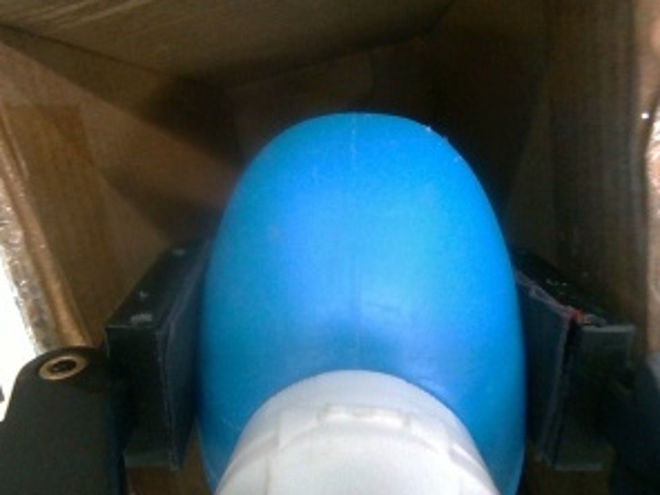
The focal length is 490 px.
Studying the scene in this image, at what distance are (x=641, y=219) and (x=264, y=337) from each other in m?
0.06

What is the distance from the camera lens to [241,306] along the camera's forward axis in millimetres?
77

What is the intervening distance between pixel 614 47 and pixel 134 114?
103 millimetres

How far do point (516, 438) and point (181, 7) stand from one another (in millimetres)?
94

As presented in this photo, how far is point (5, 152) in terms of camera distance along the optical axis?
7.1cm

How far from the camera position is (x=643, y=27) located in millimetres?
65

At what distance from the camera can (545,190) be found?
0.314 feet

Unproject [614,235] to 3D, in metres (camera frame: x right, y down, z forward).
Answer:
(0.046, -0.002, 0.081)

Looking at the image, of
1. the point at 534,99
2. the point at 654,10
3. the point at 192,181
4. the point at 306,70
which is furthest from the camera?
the point at 306,70

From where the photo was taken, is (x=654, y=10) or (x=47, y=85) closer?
(x=654, y=10)

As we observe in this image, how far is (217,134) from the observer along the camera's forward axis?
19.5 centimetres

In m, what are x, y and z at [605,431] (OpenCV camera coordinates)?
(0.040, 0.027, 0.074)

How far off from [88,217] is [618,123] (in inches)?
3.64

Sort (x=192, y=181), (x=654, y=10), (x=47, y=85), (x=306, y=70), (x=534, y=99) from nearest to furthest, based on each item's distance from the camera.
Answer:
(x=654, y=10), (x=47, y=85), (x=534, y=99), (x=192, y=181), (x=306, y=70)

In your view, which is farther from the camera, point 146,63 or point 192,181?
point 192,181

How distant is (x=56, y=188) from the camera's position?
83mm

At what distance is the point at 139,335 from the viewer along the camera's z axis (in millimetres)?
66

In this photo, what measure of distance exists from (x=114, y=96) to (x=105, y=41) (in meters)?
0.02

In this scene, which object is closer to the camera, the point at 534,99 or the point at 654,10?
the point at 654,10

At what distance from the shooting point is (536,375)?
0.08 metres

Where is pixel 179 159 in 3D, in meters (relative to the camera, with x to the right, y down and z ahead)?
(-0.047, -0.027, 0.147)

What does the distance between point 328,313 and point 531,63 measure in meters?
0.07

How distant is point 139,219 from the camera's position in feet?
0.37
